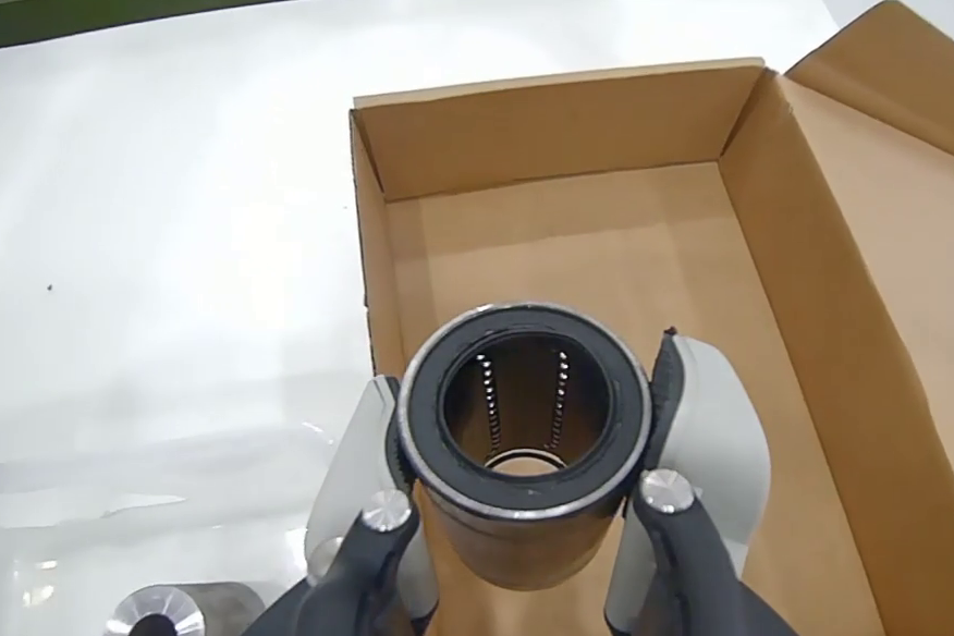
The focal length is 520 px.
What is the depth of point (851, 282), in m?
0.231
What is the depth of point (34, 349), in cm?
26.0
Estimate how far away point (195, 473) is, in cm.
24.3
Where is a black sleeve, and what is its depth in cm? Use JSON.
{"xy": [520, 520], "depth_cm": 9.4}
